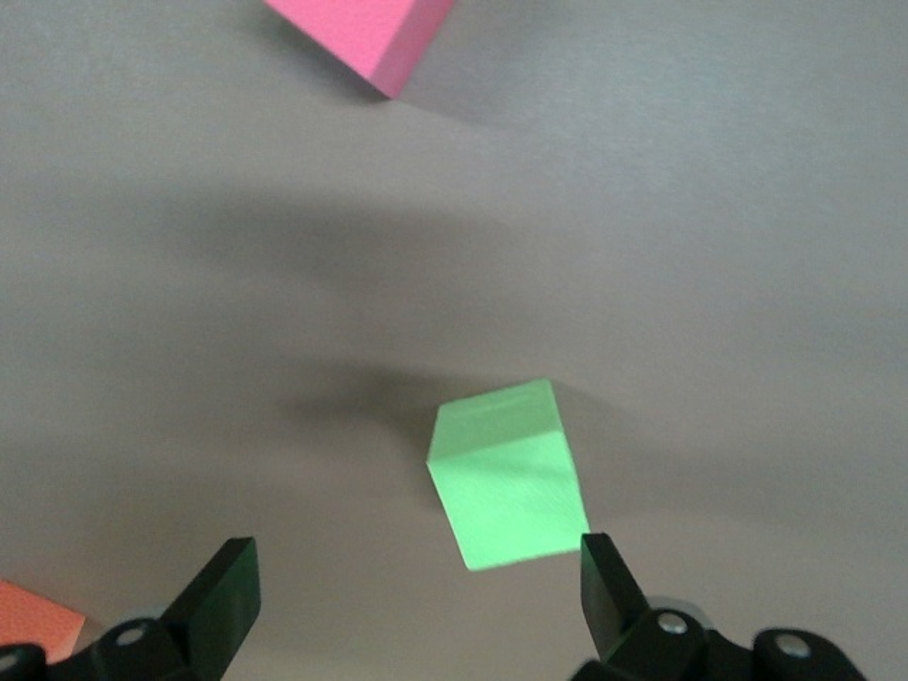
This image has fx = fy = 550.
> In a swap of the green block at (x=508, y=475) and the orange cube at (x=29, y=617), is the green block at (x=508, y=475)'s trip across the image toward the right or left?
[A] left [B] right
A
> Turned a quarter turn clockwise, would the green block at (x=508, y=475) sit above the orange cube at (x=29, y=617) in the picture?
[A] no [B] yes
A
